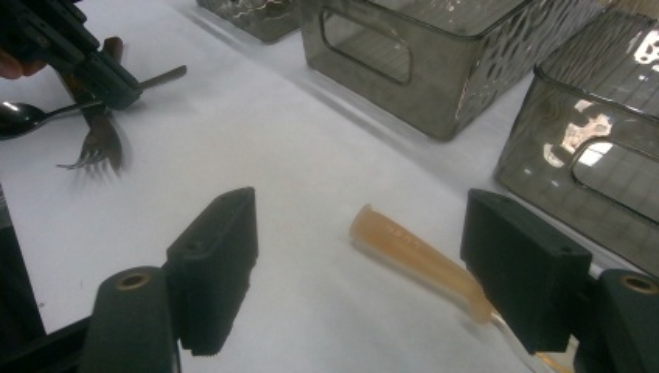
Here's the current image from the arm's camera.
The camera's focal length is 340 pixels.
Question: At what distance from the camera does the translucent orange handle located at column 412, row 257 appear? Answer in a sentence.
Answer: It's 0.171 metres away.

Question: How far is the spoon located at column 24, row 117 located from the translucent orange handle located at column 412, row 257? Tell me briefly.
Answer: Just about 0.326 metres.

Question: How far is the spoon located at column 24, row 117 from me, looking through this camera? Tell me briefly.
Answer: Looks like 0.277 metres.

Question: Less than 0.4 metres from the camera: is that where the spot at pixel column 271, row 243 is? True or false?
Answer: True

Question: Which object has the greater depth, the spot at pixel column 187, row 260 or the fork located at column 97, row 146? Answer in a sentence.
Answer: I think the fork located at column 97, row 146.

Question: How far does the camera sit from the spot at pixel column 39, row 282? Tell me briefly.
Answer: Close to 0.192 metres.

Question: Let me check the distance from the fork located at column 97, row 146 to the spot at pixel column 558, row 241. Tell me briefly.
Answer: Around 0.293 metres.

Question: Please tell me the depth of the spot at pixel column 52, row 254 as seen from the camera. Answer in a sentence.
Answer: It's 0.203 metres away.

